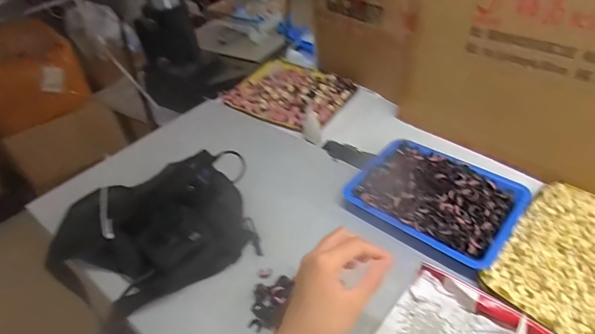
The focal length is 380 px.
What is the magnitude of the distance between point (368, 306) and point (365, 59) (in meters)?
0.48

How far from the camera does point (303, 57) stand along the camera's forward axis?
94.6 centimetres

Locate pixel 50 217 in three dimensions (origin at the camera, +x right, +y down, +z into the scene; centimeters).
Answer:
(-42.6, 8.8, 65.6)

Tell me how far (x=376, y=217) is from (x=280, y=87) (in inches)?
16.01

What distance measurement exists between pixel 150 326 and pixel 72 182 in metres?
0.35

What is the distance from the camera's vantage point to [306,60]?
94.8cm

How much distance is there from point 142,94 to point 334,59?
0.50m

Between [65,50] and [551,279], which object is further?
[65,50]

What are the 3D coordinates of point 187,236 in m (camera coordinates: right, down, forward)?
(-0.146, 0.092, 0.502)

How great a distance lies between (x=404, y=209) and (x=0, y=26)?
7.602 ft

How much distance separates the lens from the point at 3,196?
1.60 m

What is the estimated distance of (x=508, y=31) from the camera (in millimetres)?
532

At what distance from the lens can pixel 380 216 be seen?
52.4 cm

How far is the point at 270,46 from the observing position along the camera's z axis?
113.8 cm

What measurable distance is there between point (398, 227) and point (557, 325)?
196 mm

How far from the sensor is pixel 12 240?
5.498 ft

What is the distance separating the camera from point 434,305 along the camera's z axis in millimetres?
438

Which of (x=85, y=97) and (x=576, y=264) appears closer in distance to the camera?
(x=576, y=264)

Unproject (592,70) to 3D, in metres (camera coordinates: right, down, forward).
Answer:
(0.379, -0.125, 0.488)

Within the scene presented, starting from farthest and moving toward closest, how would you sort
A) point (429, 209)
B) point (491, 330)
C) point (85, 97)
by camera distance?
point (85, 97) → point (429, 209) → point (491, 330)

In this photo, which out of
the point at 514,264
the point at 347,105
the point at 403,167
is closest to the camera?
the point at 514,264

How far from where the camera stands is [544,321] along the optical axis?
1.336 feet
